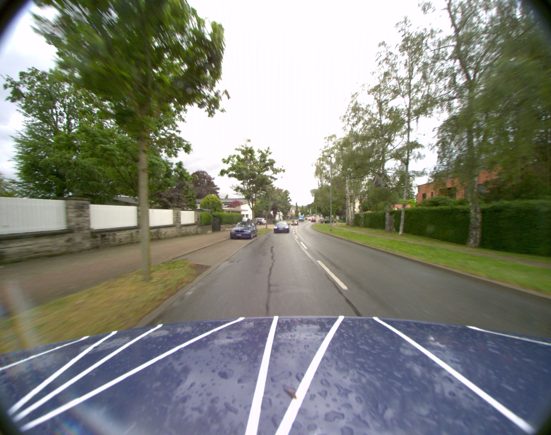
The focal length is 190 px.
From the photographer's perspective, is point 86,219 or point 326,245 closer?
point 86,219

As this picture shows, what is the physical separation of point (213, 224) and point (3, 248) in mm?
16166

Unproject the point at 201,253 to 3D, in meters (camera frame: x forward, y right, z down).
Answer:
(9.38, -3.65, 1.64)

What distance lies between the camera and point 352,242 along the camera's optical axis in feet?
40.8

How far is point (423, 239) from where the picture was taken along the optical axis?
1655 cm

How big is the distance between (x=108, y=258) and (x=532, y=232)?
761 inches

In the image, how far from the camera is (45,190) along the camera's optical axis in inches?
849

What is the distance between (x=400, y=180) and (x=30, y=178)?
126 ft

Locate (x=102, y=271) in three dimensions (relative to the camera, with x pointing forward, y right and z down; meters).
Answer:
(5.74, -5.16, 1.53)

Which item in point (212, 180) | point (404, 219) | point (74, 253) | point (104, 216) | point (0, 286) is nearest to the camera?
point (0, 286)

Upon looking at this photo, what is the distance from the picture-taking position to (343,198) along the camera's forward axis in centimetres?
3881

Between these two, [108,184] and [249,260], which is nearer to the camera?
[249,260]

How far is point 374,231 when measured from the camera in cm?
2543

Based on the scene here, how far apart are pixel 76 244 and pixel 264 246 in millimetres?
8309

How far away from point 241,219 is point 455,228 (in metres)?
25.5

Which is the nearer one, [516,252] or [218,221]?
[516,252]

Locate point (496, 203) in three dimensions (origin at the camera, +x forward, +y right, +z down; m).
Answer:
(14.07, 16.02, -1.18)

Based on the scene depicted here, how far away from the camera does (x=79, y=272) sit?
547 centimetres

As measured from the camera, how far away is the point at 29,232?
19.9ft

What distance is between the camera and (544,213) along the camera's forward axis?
9318 millimetres

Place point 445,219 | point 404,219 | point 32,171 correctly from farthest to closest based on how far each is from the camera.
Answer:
point 32,171 → point 404,219 → point 445,219

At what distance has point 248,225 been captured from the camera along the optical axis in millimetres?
18235

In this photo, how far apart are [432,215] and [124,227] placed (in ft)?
72.3
